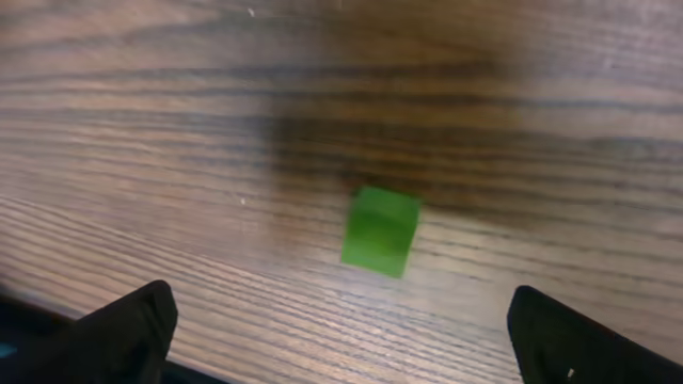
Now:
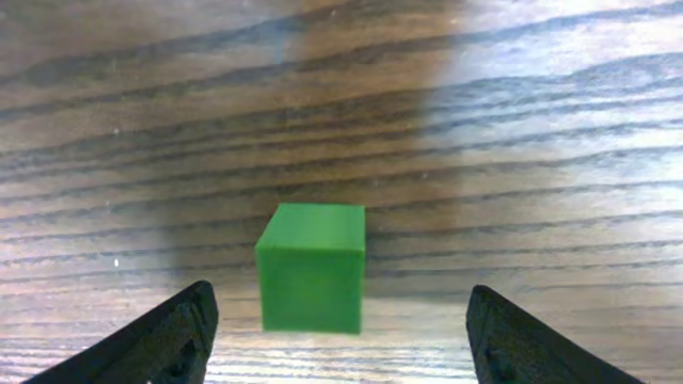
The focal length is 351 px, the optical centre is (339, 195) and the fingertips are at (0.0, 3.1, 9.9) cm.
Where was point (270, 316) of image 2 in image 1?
[345, 253]
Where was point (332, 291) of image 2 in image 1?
[390, 246]
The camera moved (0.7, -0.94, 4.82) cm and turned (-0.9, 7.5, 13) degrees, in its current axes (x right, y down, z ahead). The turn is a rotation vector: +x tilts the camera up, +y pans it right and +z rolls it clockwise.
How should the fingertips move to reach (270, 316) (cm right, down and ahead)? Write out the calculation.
Same point in image 1: (345, 253)
Lens distortion: small
Without the rotation = (345, 253) rotated by (0.9, -7.5, -13) degrees = (312, 250)
Parallax in y = 250 - 316 = -66 px
Pixels from centre = 250 - 195 = 55 px
Depth = (focal length × move down - pixels from centre × move ahead) / parallax = (351 × (-0.94) - 55 × 4.82) / (-66) = (-329.94 - 265.1) / (-66) = -595.04 / (-66) = 9.0 cm
Right of the camera = (x - centre x) × depth / focal length = (270 - 339) × 9.0 / 351 = -1.8 cm
Down from the camera = (y - centre y) × depth / focal length = (316 - 195) × 9.0 / 351 = 3.1 cm
From the fingertips = (right, down, depth) - fingertips = (-1.8, 3.1, 9.0) - (0.0, 3.1, 9.9) = (-1.8, 0.0, -0.9) cm
Between the fingers? yes
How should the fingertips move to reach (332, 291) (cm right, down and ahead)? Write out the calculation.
Same point in image 1: (390, 246)
Lens distortion: small
Without the rotation = (390, 246) rotated by (0.9, -7.5, -13) degrees = (353, 232)
Parallax in y = 232 - 291 = -59 px
Pixels from centre = 232 - 195 = 37 px
Depth = (focal length × move down - pixels from centre × move ahead) / parallax = (351 × (-0.94) - 37 × 4.82) / (-59) = (-329.94 - 178.34) / (-59) = -508.28 / (-59) = 8.6 cm
Right of the camera = (x - centre x) × depth / focal length = (332 - 339) × 8.6 / 351 = -0.2 cm
Down from the camera = (y - centre y) × depth / focal length = (291 - 195) × 8.6 / 351 = 2.4 cm
From the fingertips = (right, down, depth) - fingertips = (-0.2, 2.4, 8.6) - (0.0, 3.1, 9.9) = (-0.2, -0.7, -1.3) cm
Between the fingers? maybe
